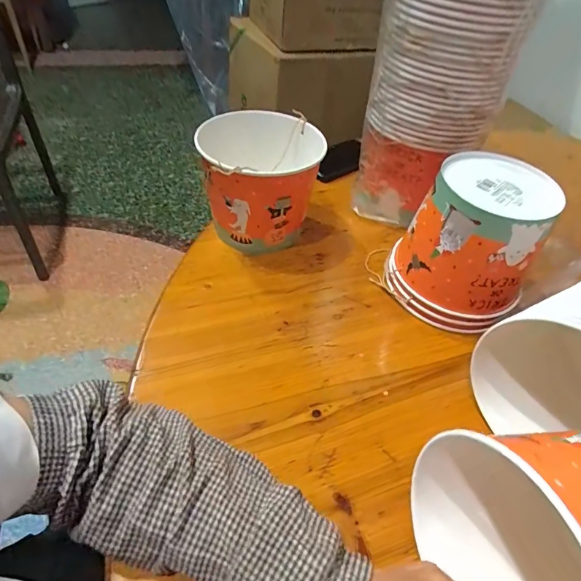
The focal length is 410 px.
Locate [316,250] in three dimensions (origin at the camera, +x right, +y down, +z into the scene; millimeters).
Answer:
(36, -56, 580)

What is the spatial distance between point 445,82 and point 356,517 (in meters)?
0.492

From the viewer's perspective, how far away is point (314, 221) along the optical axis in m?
0.632

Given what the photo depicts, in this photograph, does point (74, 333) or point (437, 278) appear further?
point (74, 333)

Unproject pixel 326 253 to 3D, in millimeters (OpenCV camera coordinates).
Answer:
(51, -52, 583)

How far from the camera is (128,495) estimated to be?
11.40 inches

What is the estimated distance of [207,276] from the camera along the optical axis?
0.530m

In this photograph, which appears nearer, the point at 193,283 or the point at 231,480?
the point at 231,480

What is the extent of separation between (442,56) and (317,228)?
0.884ft

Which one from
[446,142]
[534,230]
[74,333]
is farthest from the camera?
[74,333]

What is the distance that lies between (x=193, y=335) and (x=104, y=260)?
4.145 ft

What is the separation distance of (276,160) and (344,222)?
0.149m

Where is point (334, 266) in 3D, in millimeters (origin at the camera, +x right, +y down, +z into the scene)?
(60, -33, 566)

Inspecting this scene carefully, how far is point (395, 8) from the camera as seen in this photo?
1.620ft

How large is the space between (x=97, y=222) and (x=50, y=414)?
157.9 cm

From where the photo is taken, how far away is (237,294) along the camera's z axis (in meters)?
0.515

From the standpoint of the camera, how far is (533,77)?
1622mm

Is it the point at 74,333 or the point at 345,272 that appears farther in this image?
the point at 74,333

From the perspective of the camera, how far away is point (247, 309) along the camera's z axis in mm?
503

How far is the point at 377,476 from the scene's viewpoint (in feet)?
1.244

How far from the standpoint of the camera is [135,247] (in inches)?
64.25

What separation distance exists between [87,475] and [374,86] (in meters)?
0.558

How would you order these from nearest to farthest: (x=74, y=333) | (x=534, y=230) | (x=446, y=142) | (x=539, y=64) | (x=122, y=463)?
(x=122, y=463), (x=534, y=230), (x=446, y=142), (x=74, y=333), (x=539, y=64)
